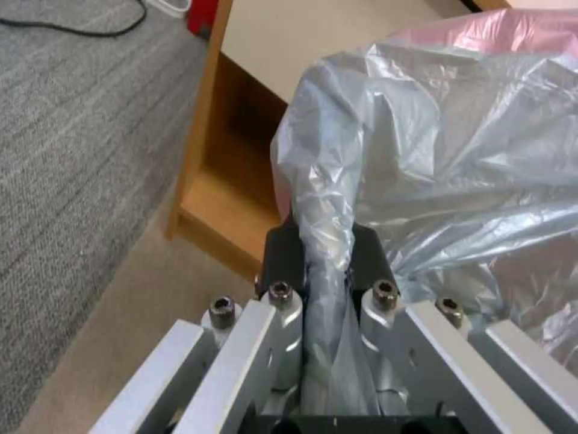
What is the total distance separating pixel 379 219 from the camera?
0.131m

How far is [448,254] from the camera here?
130mm

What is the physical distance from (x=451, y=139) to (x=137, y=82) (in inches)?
25.91

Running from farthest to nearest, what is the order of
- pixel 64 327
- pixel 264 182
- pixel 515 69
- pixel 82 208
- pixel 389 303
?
pixel 264 182 > pixel 82 208 > pixel 64 327 > pixel 515 69 > pixel 389 303

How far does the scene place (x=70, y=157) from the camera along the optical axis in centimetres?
46.9

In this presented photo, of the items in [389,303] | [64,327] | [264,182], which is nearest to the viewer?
[389,303]

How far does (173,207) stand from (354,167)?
396 mm

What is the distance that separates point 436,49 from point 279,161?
0.069 meters

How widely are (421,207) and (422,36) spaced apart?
0.052 m

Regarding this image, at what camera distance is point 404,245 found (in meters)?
0.131

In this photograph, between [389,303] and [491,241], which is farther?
[491,241]

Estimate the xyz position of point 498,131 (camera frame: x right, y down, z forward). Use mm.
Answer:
(84, -25, 117)

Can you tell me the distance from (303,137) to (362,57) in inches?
1.30

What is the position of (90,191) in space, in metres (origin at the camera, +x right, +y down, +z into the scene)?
(-0.313, -0.029, 0.459)

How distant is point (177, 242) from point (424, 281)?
16.99 inches

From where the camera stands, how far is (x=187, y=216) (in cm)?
45.1

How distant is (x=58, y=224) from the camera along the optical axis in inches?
16.31

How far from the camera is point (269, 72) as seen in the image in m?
0.308

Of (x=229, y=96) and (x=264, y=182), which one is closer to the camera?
(x=229, y=96)

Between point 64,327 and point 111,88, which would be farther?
point 111,88

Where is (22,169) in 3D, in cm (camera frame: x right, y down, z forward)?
(-39.0, -5.2, 42.6)

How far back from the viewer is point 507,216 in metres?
0.125

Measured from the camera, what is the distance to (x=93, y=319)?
38.3 cm
